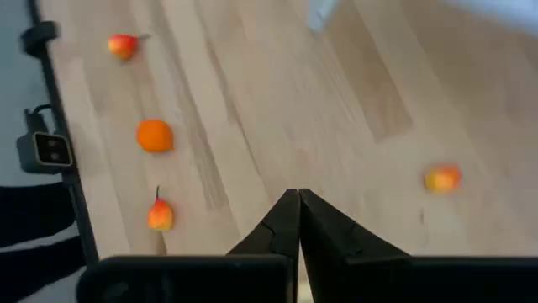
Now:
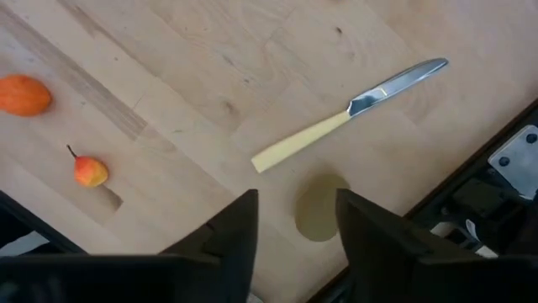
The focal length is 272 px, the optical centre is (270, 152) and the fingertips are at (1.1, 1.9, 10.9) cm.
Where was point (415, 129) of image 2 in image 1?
out of view
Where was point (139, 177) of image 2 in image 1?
[194, 240]
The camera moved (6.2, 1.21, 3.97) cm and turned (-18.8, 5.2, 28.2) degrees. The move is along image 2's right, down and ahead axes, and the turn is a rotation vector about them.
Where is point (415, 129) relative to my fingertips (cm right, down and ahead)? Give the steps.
Same point in image 1: out of view, so can't triangulate
Estimated depth ≈ 28.3 cm
Right of the camera ≈ 15.2 cm
Down from the camera ≈ -2.5 cm
Offset = (right, down, depth) − fingertips = (15.2, -2.5, 28.3) − (1.1, 1.9, 10.9) = (14.1, -4.4, 17.4) cm
Would closing now pinch that exact spot? no
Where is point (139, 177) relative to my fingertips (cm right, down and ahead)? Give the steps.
Same point in image 1: (194, 240)
Lens distortion: small
Without the rotation = (194, 240) rotated by (18.8, -5.2, -28.2) degrees = (202, 182)
Shift in x = 202 − 139 = 63 px
Pixels from centre = 202 − 270 = -68 px
Depth = (focal length × move right − pixels from centre × move ahead) / shift = (272 × 6.2 − (-68) × 3.97) / 63 = (1686.4 − (-269.96)) / 63 = 1956.36 / 63 = 31.1 cm
Right of the camera = (x − centre x) × depth / focal length = (139 − 270) × 31.1 / 272 = -15.0 cm
Down from the camera = (y − centre y) × depth / focal length = (177 − 152) × 31.1 / 272 = 2.9 cm
Offset = (right, down, depth) − fingertips = (-15.0, 2.9, 31.1) − (1.1, 1.9, 10.9) = (-16.1, 1.0, 20.2) cm
Would closing now pinch that exact spot? no
